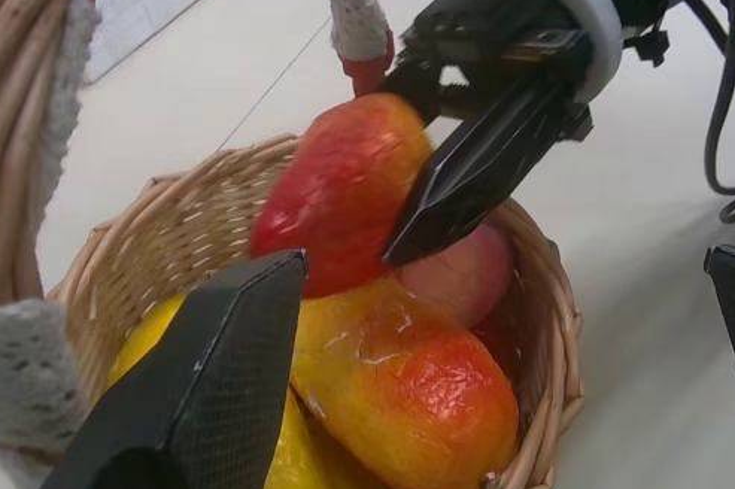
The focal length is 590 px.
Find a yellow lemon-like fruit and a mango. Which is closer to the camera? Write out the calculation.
Yellow lemon-like fruit: pixel (145, 330), depth ≈ 25.9 cm
Mango: pixel (397, 379), depth ≈ 18.4 cm
Depths: 18.4 < 25.9
Closer to the camera: mango
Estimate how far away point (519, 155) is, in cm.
17.1
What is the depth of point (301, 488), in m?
0.20
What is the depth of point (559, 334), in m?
0.21
